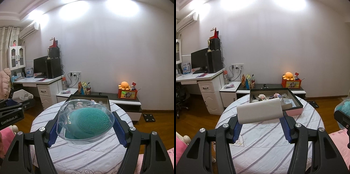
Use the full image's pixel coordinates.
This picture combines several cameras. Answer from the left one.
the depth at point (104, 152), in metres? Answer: 0.226 metres, roughly.
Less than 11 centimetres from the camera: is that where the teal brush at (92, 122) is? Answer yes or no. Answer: yes
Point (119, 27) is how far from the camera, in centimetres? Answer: I'd estimate 112.0 centimetres.
